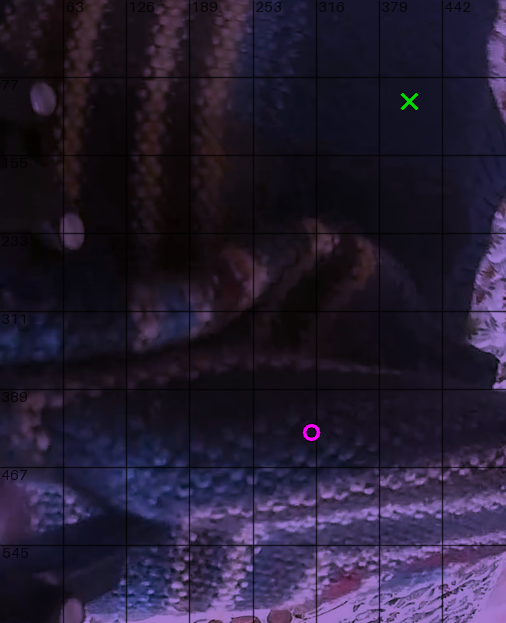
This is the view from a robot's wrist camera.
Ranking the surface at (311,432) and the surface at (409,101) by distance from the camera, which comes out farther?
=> The surface at (409,101)
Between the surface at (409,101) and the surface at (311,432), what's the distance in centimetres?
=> 12.3 cm
